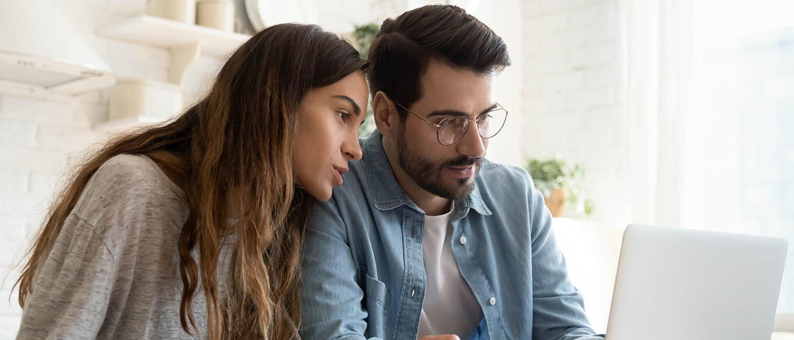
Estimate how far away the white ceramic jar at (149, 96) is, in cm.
226.2
